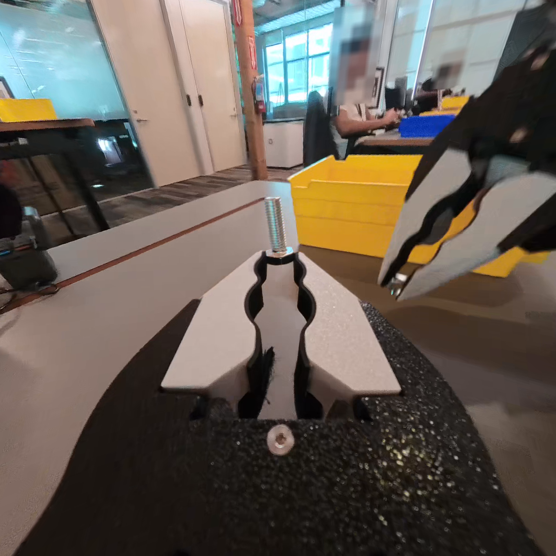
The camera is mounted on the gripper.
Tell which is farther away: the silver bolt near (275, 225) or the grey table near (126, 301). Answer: grey table
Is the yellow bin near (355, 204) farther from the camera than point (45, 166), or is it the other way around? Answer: point (45, 166)
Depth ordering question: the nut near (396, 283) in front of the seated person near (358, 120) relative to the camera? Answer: Yes.
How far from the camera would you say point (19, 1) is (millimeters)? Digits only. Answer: 2253
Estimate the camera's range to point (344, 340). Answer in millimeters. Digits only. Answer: 78
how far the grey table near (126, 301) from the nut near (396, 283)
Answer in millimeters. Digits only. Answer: 297
